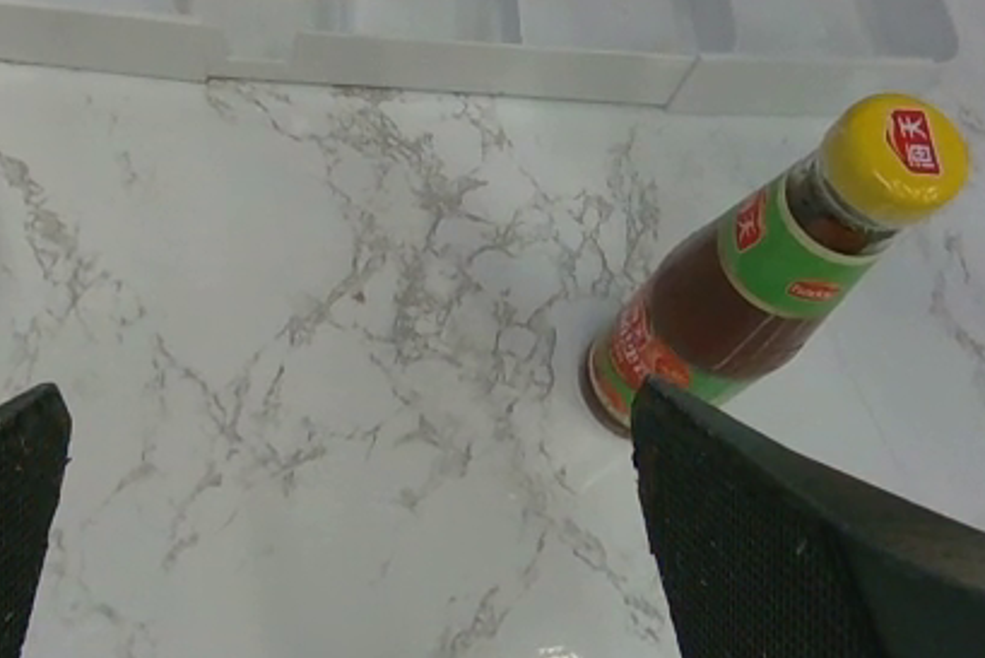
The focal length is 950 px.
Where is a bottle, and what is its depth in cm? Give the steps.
Pixel: (730, 307)
Edge pixels: (722, 216), (822, 317)
Size in the image = sqrt((822 - 722)^2 + (317 - 216)^2) = 142 px
Actual size: about 4.1 cm
Distance = focal length * actual size / size in the image = 950 * 4.1 / 142 = 27.4 cm
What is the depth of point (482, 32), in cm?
47.0
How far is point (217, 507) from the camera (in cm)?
36.7
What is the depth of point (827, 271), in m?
0.26
